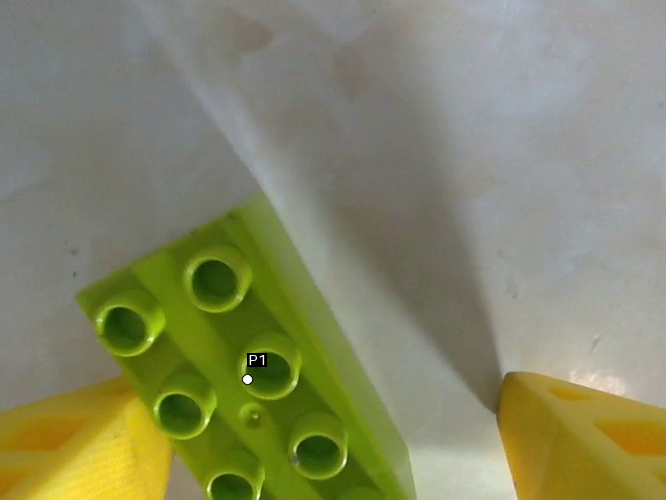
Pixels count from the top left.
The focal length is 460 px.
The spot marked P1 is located 2.8 cm from the end effector's fingertips.
